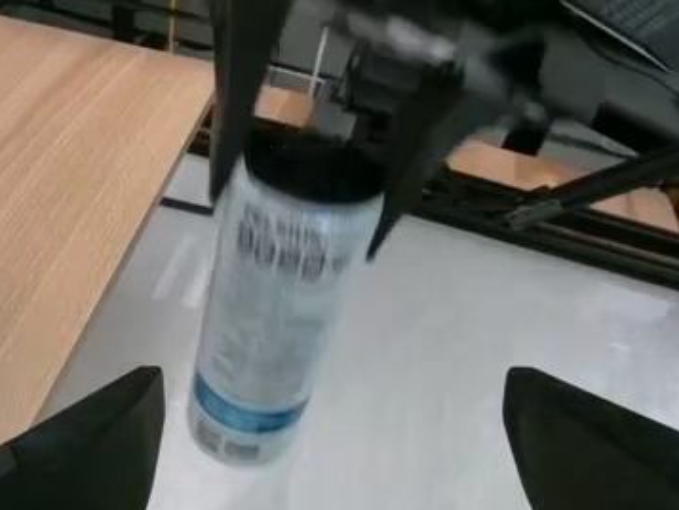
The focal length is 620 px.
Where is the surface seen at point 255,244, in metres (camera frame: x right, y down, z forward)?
(-0.029, -0.003, 0.210)

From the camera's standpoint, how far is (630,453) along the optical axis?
0.249 ft

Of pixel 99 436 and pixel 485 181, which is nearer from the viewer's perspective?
pixel 99 436

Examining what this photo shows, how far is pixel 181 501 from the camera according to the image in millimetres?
366

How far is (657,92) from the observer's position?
78.7 cm

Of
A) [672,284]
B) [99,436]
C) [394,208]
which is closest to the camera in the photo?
[99,436]

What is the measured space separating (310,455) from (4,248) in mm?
235

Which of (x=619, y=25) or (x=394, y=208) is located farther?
(x=619, y=25)

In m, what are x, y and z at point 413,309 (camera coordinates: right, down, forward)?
(0.061, 0.047, 0.532)

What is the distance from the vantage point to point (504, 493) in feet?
1.389

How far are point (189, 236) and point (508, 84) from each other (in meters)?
0.366

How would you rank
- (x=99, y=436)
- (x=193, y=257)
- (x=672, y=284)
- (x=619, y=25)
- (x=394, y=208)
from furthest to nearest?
(x=619, y=25) > (x=672, y=284) > (x=193, y=257) > (x=394, y=208) > (x=99, y=436)

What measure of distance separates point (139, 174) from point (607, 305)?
445mm

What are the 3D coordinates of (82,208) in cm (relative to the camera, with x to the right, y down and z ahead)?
(-13.8, -2.5, 31.7)

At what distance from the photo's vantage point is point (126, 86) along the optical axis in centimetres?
41.1

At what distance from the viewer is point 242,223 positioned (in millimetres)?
210

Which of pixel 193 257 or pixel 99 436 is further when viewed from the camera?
pixel 193 257

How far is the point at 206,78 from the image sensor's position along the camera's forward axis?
442 mm

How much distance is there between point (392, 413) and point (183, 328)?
6.68 inches

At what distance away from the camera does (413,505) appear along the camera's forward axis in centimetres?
40.1

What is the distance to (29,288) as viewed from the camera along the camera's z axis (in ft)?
0.900

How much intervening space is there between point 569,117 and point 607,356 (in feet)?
1.215

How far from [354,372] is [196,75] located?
0.818ft
